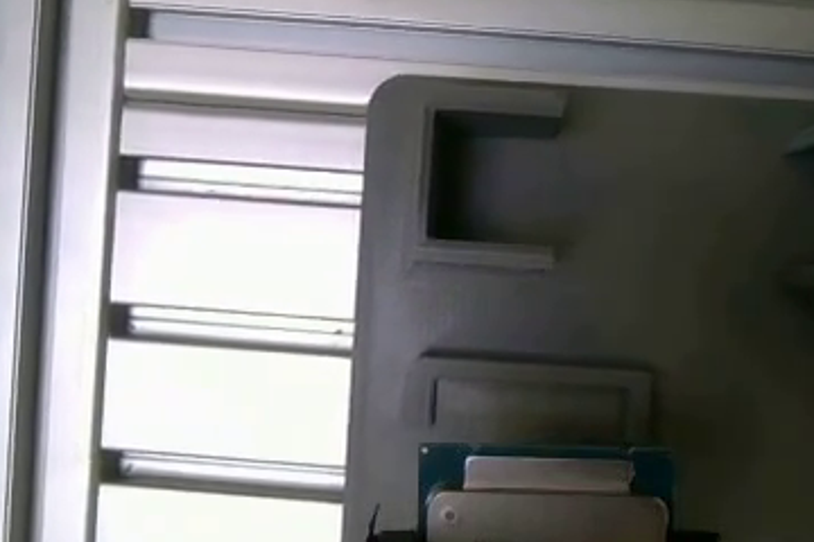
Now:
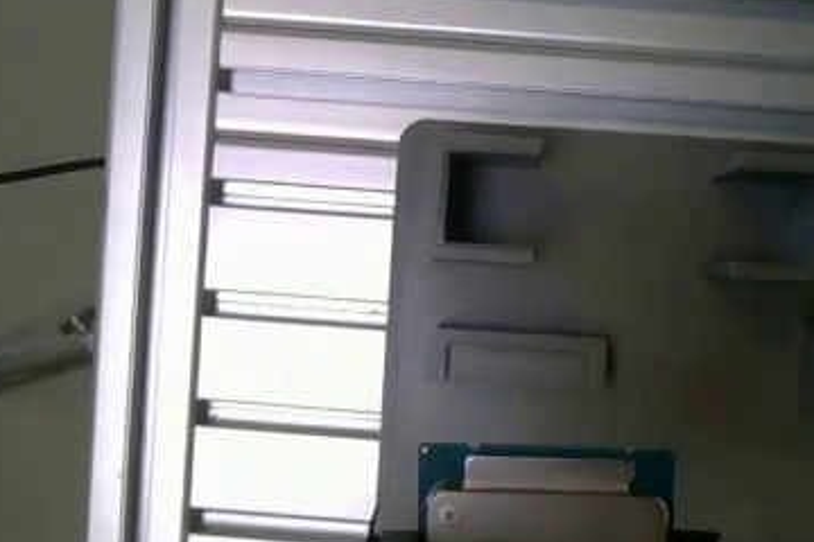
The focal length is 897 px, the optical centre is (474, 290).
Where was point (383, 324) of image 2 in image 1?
[348, 348]
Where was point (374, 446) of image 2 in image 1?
[332, 506]
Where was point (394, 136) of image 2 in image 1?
[362, 98]
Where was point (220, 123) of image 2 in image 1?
[131, 81]
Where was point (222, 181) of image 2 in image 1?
[135, 160]
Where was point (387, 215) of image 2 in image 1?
[354, 204]
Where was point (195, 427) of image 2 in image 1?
[100, 486]
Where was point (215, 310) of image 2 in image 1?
[128, 330]
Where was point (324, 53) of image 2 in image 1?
out of view
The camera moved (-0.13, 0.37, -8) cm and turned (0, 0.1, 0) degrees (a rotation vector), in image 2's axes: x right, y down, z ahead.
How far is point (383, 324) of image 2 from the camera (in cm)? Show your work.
Match in image 1: (348, 348)
Lens distortion: small
Corrected for the turn = (348, 348) rotated by (0, -0.1, 0) degrees = (346, 348)
Disparity in x = 346 - 383 = -37 px
Pixels from centre = 346 - 474 = -128 px
Depth = (focal length * move right - pixels from centre * move ahead) / disparity = (897 * (-0.13) - (-128) * (-8)) / (-37) = (-116.61 - 1024) / (-37) = -1140.61 / (-37) = 30.8 cm
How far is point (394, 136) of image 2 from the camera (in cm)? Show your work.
Match in image 1: (362, 98)
Lens distortion: small
Corrected for the turn = (362, 98) rotated by (0, -0.1, 0) degrees = (360, 98)
Disparity in y = 98 - 136 = -38 px
Pixels from centre = 98 - 290 = -192 px
Depth = (focal length * move down - pixels from centre * move ahead) / disparity = (897 * 0.37 - (-192) * (-8)) / (-38) = (331.89 - 1536) / (-38) = -1204.11 / (-38) = 31.7 cm
